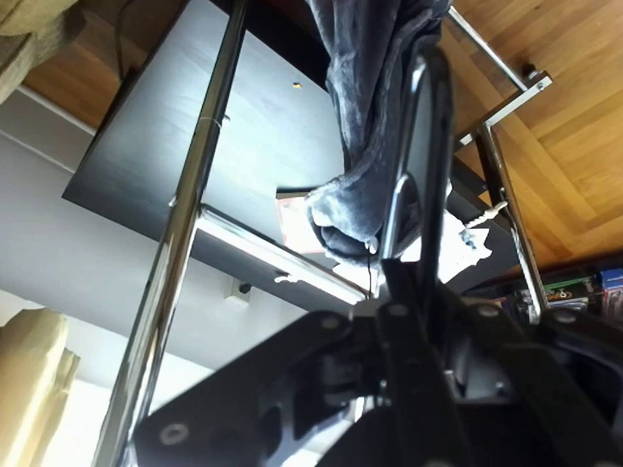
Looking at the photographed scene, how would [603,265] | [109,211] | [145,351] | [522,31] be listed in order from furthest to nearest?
1. [603,265]
2. [522,31]
3. [109,211]
4. [145,351]

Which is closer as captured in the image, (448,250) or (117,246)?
(448,250)

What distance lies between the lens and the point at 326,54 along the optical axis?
2.906 ft

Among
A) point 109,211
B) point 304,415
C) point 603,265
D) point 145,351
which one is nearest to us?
point 304,415

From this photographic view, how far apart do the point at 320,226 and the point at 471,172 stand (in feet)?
2.690

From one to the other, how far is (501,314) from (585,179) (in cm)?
162.3

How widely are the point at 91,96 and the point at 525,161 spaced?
49.64 inches

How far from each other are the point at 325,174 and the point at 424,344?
82.2 centimetres

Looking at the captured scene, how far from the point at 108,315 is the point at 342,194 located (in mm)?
841

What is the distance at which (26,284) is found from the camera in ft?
3.353

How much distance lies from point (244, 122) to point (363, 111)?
1.269 ft

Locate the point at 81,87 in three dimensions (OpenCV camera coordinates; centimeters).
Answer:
(-60.2, -38.3, 125.5)

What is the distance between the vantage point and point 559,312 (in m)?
0.121

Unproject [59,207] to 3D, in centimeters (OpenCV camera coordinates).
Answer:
(-61.5, -6.3, 117.0)

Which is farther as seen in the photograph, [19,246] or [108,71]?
[108,71]

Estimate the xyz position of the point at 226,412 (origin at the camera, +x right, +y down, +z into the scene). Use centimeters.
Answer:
(-1.6, 3.3, 8.8)

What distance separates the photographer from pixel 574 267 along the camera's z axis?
183.7cm

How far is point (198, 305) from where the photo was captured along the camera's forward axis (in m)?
1.326

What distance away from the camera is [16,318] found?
0.756 m

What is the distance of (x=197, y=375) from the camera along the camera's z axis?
116.0cm

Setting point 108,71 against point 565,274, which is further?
point 565,274

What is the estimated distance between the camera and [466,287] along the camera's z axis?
45.36 inches

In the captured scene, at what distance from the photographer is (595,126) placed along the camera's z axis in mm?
1355
